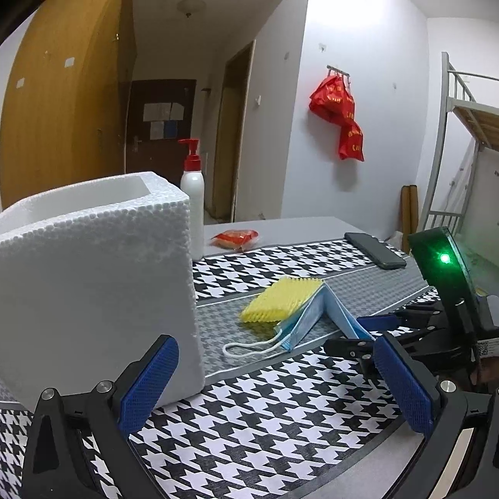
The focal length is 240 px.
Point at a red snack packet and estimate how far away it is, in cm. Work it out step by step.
Pixel: (230, 240)
Edges: (211, 240), (256, 240)
Apparent size = 256 - 211 = 45 px
Actual size ≈ 8.8 cm
Distance = focal length · actual size / apparent size = 240 · 8.8 / 45 = 46.9 cm
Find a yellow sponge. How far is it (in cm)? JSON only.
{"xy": [285, 297], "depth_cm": 26.9}
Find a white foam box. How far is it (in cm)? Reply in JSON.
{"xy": [78, 276], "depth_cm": 8.4}
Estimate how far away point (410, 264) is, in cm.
47.6
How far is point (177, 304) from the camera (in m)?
0.128
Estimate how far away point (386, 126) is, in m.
1.559
